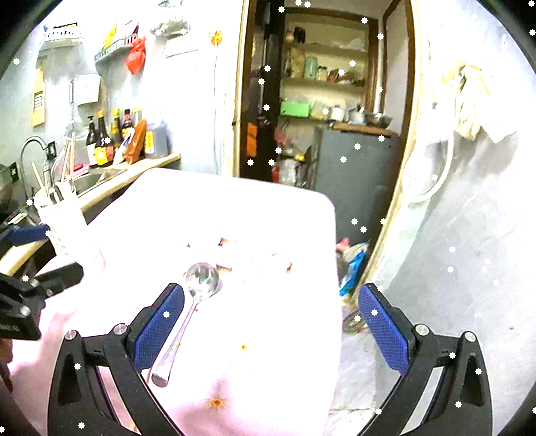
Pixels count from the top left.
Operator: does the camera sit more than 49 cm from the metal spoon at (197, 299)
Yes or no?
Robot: No
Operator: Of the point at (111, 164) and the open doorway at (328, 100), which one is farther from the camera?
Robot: The open doorway at (328, 100), it's more distant.
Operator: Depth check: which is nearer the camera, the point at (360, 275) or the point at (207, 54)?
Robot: the point at (207, 54)
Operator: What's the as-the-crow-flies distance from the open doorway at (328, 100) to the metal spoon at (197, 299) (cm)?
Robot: Just about 203.5 cm.
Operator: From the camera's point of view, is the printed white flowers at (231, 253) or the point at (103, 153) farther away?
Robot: The point at (103, 153) is the farther one.
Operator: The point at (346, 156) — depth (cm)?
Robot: It's about 99.4 cm away.
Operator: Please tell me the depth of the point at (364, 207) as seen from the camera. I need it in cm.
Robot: 112.6 cm from the camera.
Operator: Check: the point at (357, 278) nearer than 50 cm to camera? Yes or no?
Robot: No
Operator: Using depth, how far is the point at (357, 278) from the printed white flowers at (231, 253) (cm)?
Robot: roughly 98.0 cm
